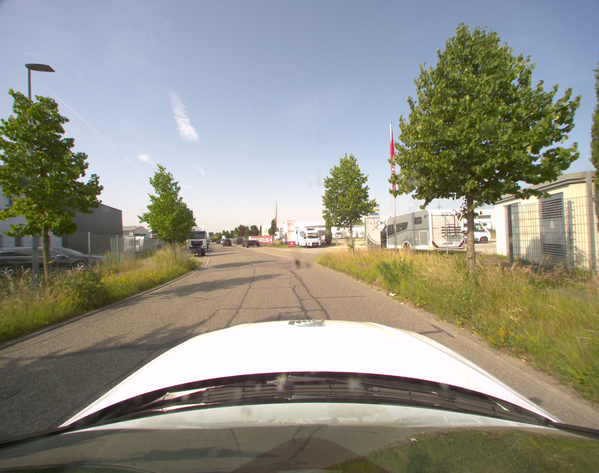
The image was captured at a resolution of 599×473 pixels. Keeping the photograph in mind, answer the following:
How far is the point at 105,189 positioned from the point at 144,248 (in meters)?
25.2

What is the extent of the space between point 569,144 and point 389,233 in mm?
14494

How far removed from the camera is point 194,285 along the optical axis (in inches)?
323

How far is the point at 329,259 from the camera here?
1180cm

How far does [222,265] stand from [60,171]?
10.1m

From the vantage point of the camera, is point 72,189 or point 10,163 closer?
point 10,163

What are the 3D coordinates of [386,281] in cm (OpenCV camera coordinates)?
(229, 127, 622)

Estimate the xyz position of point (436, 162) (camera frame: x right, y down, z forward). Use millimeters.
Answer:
(2384, -1299, 4034)

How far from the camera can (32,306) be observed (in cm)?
495

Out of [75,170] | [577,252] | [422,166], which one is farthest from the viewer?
[577,252]

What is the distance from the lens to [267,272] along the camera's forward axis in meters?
10.4

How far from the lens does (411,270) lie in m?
5.42

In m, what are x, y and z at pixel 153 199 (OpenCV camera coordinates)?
(-7.91, -1.86, 11.81)

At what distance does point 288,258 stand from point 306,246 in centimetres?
1194

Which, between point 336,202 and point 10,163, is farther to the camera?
point 336,202

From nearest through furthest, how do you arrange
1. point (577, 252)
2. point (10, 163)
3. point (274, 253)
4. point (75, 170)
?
point (10, 163) → point (75, 170) → point (577, 252) → point (274, 253)

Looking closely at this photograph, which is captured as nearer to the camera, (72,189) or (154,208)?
(72,189)

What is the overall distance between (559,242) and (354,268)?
19.7ft

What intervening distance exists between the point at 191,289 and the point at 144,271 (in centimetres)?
293

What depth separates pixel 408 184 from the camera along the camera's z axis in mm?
4758

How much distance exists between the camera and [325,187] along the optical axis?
38.3ft

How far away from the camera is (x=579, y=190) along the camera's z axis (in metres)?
6.17

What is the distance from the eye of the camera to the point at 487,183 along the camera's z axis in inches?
177
